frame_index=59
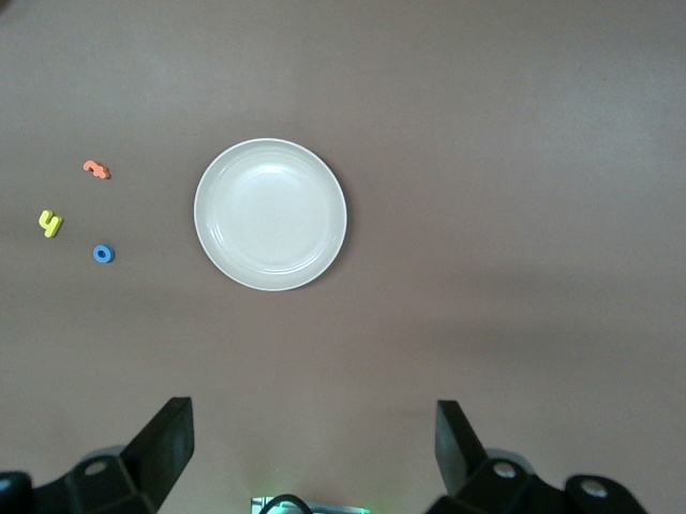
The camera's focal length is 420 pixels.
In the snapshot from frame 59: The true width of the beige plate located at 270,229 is 20.1 cm.
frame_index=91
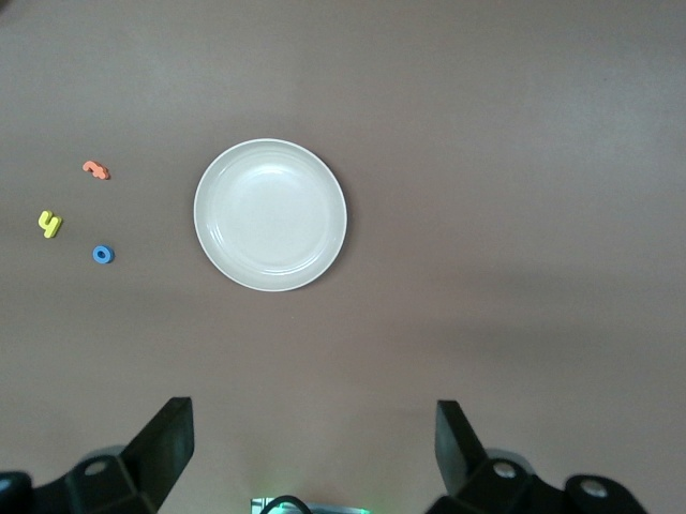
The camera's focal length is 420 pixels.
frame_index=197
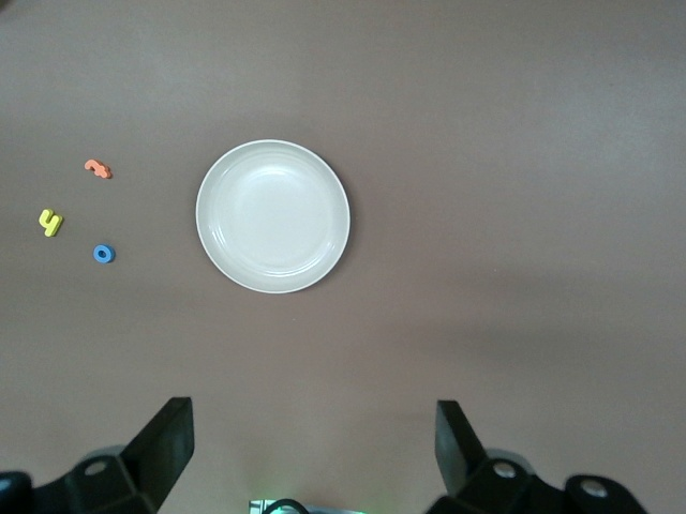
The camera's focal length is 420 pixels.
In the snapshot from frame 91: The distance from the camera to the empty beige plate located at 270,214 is 55.2 cm.
